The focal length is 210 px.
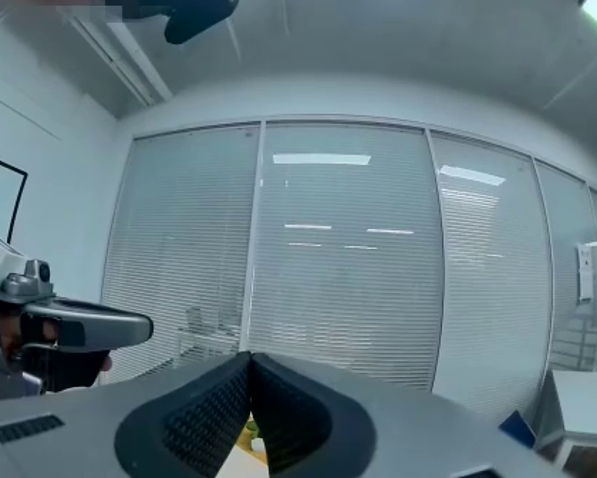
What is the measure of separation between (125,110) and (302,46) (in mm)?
1910

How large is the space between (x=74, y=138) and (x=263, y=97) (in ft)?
5.401

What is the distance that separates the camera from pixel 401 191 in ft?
4.388

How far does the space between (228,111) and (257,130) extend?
13.39 inches

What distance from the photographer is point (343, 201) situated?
131.9 centimetres

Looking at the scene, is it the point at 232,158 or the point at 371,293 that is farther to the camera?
the point at 232,158

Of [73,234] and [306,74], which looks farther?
[306,74]

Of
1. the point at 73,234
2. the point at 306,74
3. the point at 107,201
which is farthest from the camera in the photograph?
the point at 306,74

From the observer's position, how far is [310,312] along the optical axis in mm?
1166

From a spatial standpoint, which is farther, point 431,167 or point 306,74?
point 306,74

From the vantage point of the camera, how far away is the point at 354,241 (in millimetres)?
1262

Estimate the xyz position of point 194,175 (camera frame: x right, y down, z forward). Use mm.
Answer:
(-733, -464, 1377)

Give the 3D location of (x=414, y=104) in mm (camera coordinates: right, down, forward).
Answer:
(961, -1045, 1518)

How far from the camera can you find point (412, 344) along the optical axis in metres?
1.125

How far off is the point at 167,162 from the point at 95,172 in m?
0.744

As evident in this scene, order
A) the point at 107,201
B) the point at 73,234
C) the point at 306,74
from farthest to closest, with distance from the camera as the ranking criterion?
the point at 306,74
the point at 107,201
the point at 73,234

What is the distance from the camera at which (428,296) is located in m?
1.189

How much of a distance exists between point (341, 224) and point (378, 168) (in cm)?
46.4

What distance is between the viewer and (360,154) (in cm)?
139.9

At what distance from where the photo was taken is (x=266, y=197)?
132.4 centimetres

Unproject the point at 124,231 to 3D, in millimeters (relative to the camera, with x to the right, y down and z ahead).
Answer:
(-1309, -65, 1288)

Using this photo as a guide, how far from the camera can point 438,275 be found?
1219 mm

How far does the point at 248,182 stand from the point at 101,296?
1422mm
